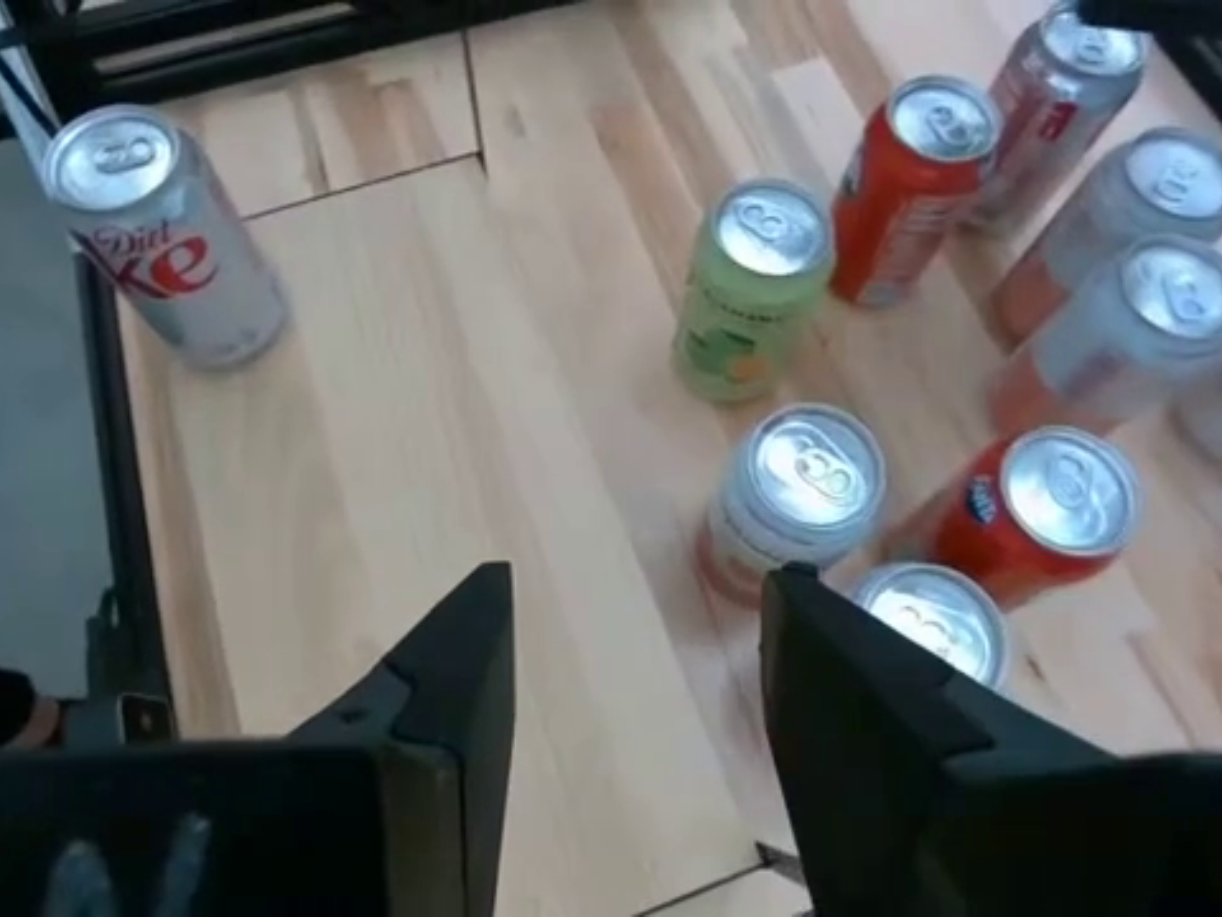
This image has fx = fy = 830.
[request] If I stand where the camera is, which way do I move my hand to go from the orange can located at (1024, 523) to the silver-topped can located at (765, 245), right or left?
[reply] Left
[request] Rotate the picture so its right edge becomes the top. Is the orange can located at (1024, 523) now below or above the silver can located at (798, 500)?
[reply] Above
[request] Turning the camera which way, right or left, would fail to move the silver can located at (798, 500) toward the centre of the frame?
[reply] Left
